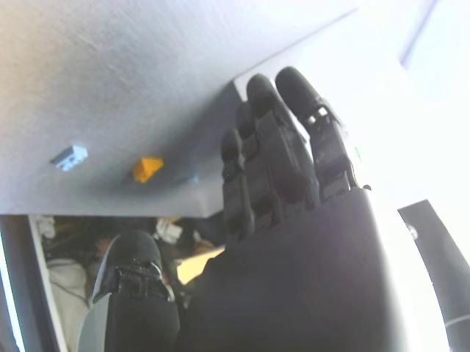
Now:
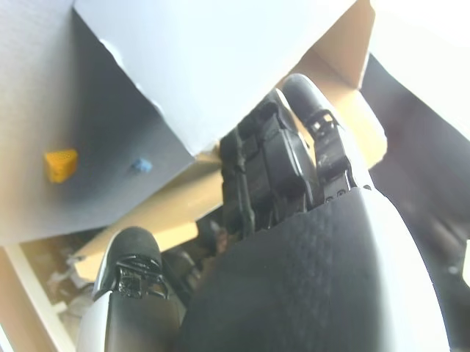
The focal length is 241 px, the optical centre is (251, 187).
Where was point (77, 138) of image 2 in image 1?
[169, 152]
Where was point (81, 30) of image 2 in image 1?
[225, 93]
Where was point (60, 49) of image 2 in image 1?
[206, 101]
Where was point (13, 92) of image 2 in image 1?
[159, 118]
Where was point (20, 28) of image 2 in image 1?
[194, 86]
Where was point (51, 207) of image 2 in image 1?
[112, 194]
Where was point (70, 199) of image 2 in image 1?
[128, 191]
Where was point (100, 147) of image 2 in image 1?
[177, 161]
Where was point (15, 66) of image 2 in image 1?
[173, 104]
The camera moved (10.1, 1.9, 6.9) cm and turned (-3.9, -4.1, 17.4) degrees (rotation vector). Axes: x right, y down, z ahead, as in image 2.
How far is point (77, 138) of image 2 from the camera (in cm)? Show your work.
In image 1: (169, 152)
Lens distortion: small
Without the rotation = (169, 152) rotated by (3.9, 4.1, -17.4) degrees = (178, 160)
Shift in x = 178 - 77 = 101 px
Pixels from centre = 178 - 251 = -73 px
Depth = (focal length × move right - pixels from centre × move ahead) / shift = (241 × 10.1 - (-73) × 6.9) / 101 = (2434.1 - (-503.7)) / 101 = 2937.8 / 101 = 29.1 cm
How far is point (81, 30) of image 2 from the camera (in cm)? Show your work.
In image 1: (225, 93)
Lens distortion: small
Without the rotation = (225, 93) rotated by (3.9, 4.1, -17.4) degrees = (212, 85)
Shift in x = 212 - 81 = 131 px
Pixels from centre = 212 - 251 = -39 px
Depth = (focal length × move right - pixels from centre × move ahead) / shift = (241 × 10.1 - (-39) × 6.9) / 131 = (2434.1 - (-269.1)) / 131 = 2703.2 / 131 = 20.6 cm
